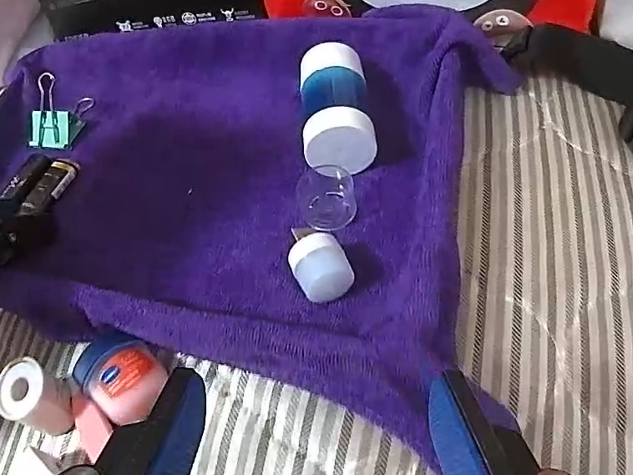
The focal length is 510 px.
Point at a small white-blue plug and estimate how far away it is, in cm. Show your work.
Location: (322, 265)
Opposite edges: (304, 235), (337, 299)
Span in the image = √((337 − 304)² + (299 − 235)²) = 72 px
Real span ≈ 3.0 cm
Depth = focal length × real span ÷ span in the image = 510 × 3.0 ÷ 72 = 21.2 cm
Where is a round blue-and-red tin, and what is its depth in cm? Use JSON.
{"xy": [118, 370], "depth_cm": 20.2}
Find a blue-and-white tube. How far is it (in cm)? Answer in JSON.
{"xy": [335, 105], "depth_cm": 24.6}
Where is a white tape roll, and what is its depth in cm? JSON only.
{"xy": [22, 391], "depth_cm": 19.9}
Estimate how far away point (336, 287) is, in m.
0.21
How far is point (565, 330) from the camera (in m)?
0.20
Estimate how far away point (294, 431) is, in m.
0.20
